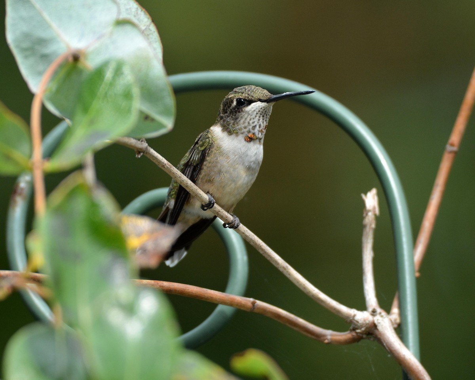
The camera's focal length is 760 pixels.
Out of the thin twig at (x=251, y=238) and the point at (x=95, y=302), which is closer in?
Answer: The point at (x=95, y=302)
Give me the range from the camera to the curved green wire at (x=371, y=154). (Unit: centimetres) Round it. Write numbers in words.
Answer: Thirty-two centimetres
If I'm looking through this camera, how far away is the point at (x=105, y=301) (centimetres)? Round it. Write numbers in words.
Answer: Fifteen centimetres
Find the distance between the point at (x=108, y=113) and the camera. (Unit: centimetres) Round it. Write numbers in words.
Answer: Sixteen centimetres
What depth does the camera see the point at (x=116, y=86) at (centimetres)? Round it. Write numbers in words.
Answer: Seventeen centimetres
